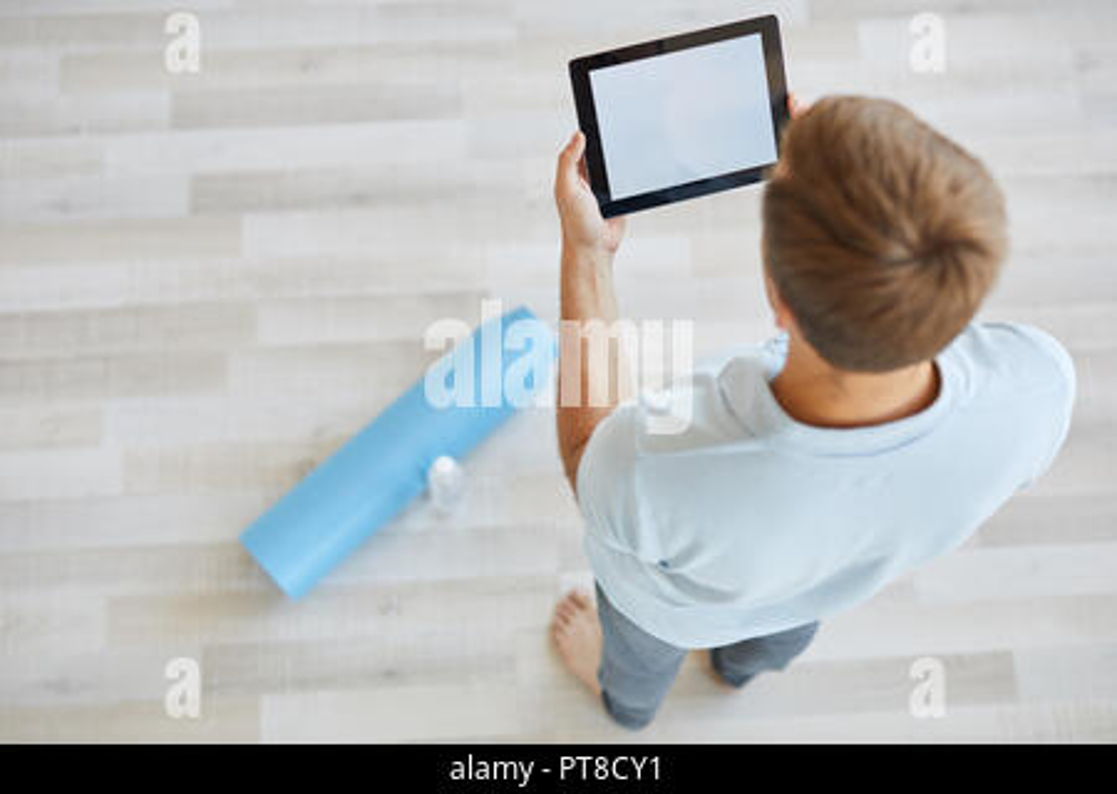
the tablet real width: 0.21 meters
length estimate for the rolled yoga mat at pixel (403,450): 0.62 meters
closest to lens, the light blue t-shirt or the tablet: the light blue t-shirt
